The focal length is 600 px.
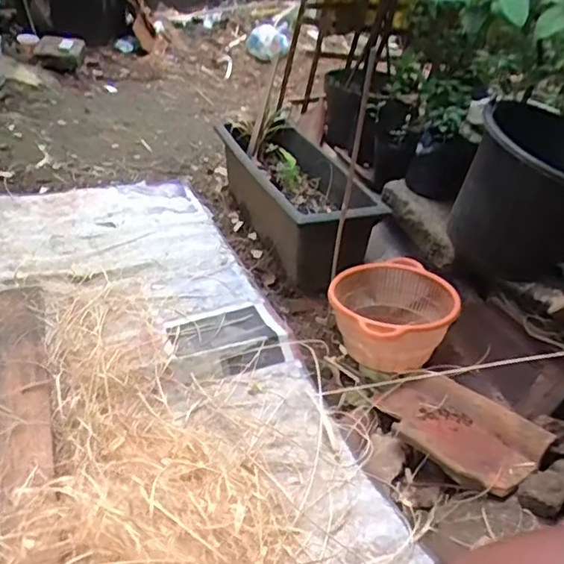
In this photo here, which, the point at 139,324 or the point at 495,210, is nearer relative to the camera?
the point at 495,210

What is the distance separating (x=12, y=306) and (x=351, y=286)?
0.69m

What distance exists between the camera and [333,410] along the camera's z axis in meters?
1.08

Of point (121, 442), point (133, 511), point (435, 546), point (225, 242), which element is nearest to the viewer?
point (133, 511)

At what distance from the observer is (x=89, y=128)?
201.8cm

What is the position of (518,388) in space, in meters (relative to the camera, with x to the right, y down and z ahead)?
(0.422, 0.189, 1.065)

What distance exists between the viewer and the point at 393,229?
134.0cm

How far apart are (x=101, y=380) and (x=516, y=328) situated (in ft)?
2.49

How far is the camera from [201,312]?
1.29m

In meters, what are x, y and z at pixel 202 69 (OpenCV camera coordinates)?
(-0.358, -0.959, 2.691)

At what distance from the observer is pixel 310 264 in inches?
51.37

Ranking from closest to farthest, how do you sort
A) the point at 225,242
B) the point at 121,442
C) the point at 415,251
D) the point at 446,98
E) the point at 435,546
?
the point at 435,546, the point at 121,442, the point at 415,251, the point at 225,242, the point at 446,98

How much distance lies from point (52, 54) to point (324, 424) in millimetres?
2095

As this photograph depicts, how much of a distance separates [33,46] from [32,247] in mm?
1399

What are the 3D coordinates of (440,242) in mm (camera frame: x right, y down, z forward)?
(330, -83, 1245)

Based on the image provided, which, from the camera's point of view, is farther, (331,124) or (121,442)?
(331,124)

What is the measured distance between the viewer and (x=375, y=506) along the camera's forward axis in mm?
881

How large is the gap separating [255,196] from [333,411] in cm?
58.9

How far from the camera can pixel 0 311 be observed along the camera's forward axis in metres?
1.17

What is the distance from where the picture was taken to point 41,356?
1.05 metres

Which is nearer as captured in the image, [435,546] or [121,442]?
[435,546]

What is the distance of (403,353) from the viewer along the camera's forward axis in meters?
1.10

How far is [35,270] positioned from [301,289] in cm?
61.7
